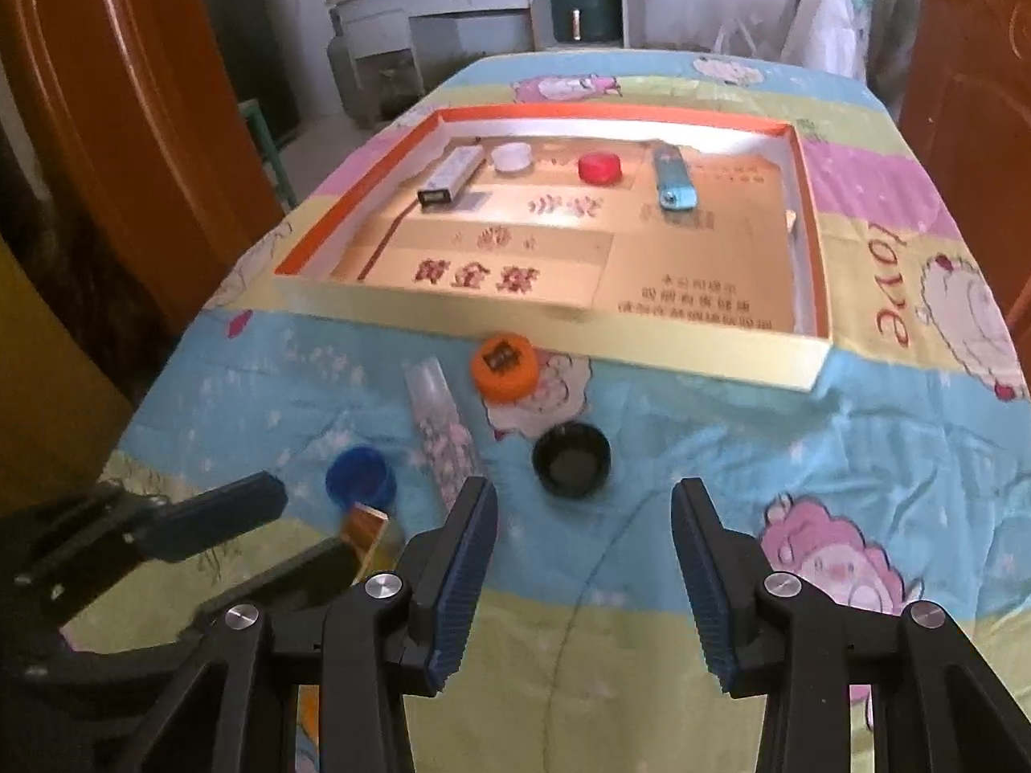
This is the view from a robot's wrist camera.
If you scatter-plot the objects' pixel coordinates on matplotlib's default y-up axes without inverting them, which of the red bottle cap @ (599, 168) or the black cap @ (572, 455) is plotted higher?
Answer: The black cap
Would the camera flash's light be weaker by the time it reached the red bottle cap @ (599, 168) than at the orange cap @ (505, 364)?
Answer: Yes
